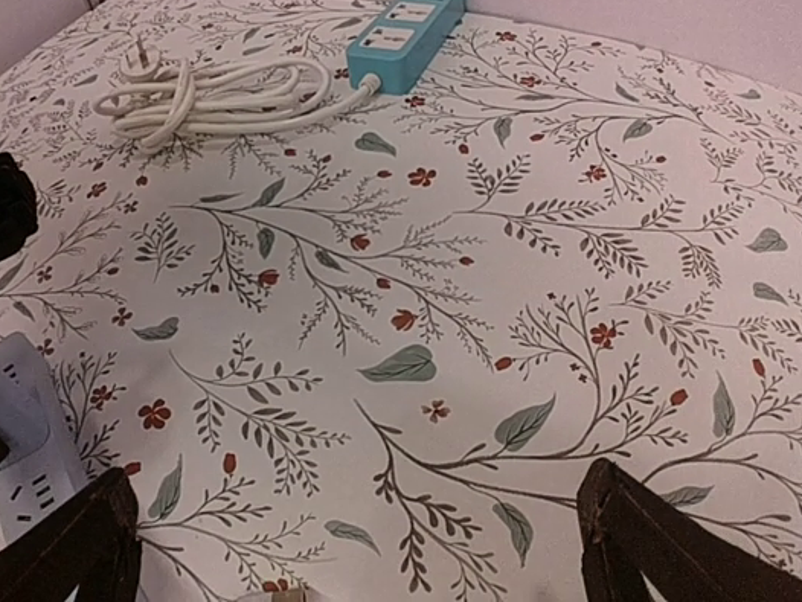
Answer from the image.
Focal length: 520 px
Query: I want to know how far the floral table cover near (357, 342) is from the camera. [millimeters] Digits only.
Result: 243
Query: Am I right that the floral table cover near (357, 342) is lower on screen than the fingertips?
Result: no
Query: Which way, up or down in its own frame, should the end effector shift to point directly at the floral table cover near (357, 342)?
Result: down
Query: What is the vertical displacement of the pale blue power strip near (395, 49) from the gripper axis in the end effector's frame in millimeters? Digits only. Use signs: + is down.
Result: -57
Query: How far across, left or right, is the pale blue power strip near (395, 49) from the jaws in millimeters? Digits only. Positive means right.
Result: 33
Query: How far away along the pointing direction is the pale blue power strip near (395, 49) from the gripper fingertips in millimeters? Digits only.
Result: 321
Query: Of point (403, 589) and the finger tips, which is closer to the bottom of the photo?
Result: point (403, 589)
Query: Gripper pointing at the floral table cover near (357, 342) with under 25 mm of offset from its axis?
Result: no
